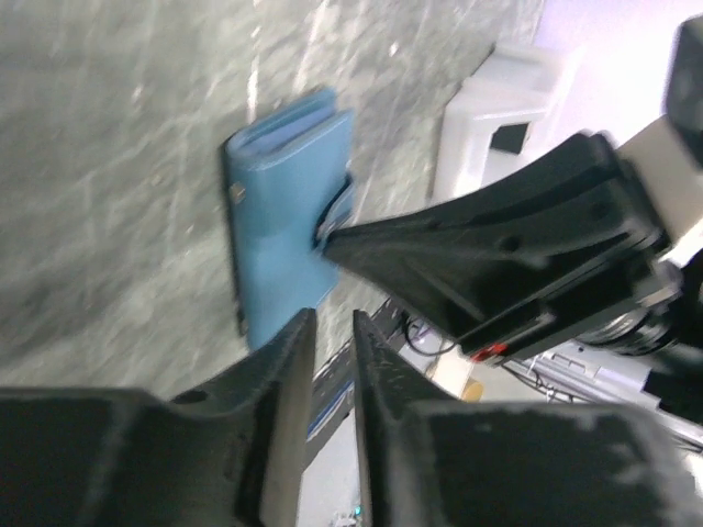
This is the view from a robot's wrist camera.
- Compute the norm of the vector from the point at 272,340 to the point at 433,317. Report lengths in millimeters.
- roughly 118 mm
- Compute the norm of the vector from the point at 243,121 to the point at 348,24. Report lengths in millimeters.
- roughly 77 mm
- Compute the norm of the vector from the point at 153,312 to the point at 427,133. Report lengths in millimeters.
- roughly 264 mm
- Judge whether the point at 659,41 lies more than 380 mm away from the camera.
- yes
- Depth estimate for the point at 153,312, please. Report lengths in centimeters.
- roughly 15.4 cm
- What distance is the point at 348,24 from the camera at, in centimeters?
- roughly 19.4 cm
